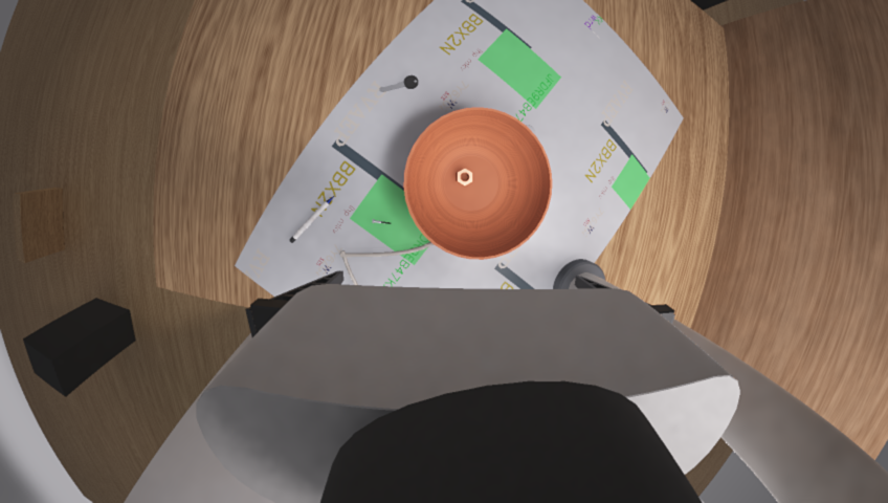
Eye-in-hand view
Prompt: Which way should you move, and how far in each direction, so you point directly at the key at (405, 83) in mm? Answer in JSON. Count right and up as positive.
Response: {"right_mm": -55, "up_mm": 155}

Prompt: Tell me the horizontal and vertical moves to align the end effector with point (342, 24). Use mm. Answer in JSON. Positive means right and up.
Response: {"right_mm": -143, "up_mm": 250}

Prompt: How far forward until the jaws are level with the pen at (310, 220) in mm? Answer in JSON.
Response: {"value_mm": 257}

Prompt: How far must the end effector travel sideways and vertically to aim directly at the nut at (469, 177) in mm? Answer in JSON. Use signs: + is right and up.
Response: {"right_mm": 27, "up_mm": 30}

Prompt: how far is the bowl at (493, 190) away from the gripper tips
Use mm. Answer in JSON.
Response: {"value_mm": 300}

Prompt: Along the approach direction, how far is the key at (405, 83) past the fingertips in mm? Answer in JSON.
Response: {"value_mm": 288}

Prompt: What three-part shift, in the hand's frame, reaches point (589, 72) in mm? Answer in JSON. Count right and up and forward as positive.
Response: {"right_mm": 216, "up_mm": 201, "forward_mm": 330}

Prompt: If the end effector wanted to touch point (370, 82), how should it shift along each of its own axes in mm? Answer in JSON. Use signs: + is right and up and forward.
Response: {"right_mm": -102, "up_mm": 159, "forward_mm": 285}

